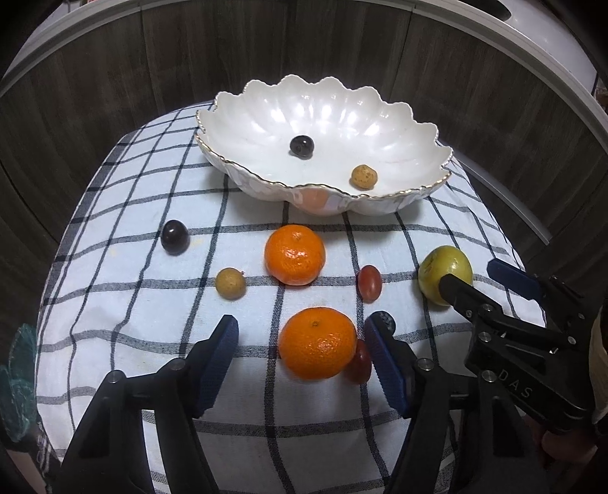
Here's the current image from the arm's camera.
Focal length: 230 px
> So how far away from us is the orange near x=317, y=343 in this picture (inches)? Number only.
4.7
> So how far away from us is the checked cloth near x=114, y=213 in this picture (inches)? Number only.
7.8
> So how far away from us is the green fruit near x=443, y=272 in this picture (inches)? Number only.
5.8
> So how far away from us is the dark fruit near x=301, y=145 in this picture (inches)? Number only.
9.4
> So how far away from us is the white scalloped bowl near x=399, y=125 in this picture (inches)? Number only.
10.5
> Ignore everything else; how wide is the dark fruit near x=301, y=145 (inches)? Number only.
1.1
